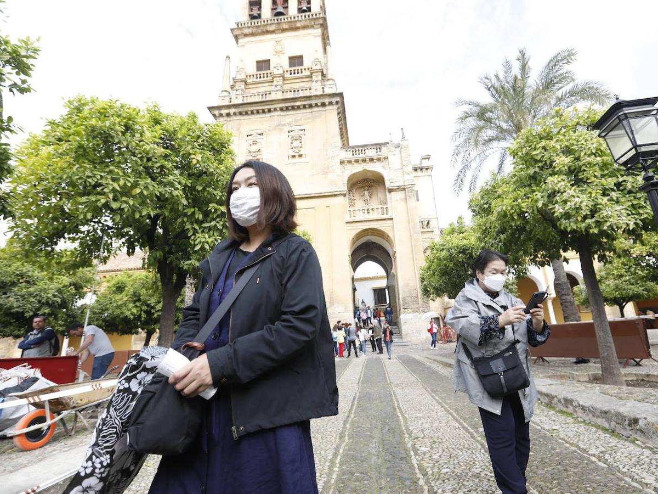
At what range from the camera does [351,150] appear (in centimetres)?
2607

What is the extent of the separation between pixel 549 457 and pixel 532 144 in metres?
4.94

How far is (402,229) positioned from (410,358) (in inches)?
514

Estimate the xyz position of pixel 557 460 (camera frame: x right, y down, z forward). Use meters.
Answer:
(1.80, 1.68, 2.64)

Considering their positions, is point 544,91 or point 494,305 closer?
point 494,305

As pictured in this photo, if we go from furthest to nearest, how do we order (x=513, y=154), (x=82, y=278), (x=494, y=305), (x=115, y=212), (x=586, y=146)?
(x=82, y=278) → (x=115, y=212) → (x=513, y=154) → (x=586, y=146) → (x=494, y=305)

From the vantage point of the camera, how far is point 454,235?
14.6 meters

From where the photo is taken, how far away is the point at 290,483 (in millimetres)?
1062

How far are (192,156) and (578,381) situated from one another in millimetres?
9411

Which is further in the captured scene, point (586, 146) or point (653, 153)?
point (586, 146)

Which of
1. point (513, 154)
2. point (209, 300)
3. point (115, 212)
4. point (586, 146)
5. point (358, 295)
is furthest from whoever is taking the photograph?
point (358, 295)

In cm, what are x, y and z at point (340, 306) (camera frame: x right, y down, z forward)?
(78, 380, 2178)

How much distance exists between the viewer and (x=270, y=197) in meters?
1.49

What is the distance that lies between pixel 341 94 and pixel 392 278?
1446cm

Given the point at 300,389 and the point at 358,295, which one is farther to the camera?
the point at 358,295

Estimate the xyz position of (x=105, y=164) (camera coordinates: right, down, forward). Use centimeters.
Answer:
(-490, -182, 763)

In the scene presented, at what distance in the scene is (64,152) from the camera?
7.48 m

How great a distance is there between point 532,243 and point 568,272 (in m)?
23.0

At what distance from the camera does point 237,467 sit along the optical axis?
113 centimetres

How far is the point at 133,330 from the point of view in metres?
17.6

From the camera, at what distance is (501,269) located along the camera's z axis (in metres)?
2.33

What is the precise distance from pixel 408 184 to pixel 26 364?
22.9 m

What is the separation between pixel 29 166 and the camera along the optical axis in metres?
7.61
